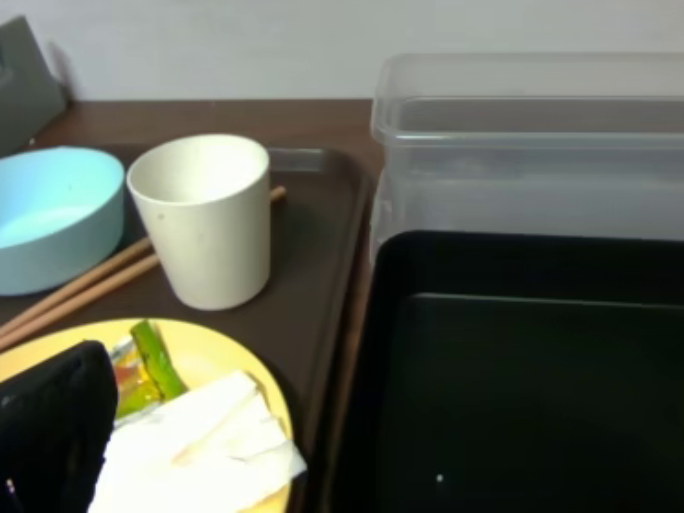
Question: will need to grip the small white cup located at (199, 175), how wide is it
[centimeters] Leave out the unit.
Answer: 6.4

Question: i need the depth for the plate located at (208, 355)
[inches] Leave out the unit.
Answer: 12.2

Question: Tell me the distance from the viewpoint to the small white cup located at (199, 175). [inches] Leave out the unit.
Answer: 14.0

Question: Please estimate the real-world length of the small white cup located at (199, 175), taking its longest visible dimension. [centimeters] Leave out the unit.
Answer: 10.1

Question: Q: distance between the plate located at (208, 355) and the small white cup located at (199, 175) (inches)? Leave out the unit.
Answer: 4.2

